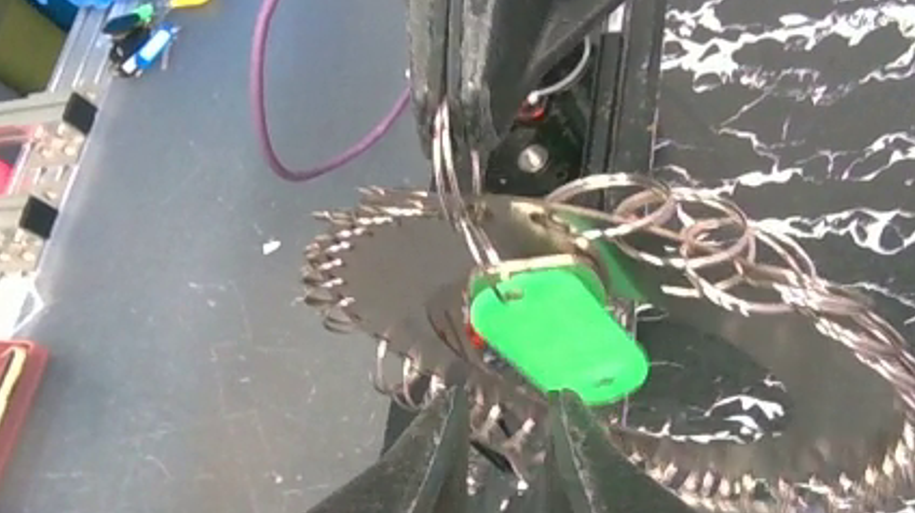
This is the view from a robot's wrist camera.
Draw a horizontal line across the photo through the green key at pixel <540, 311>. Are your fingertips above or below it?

below

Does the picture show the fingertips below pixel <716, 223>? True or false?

true

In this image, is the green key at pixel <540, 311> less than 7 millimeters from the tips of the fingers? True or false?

false

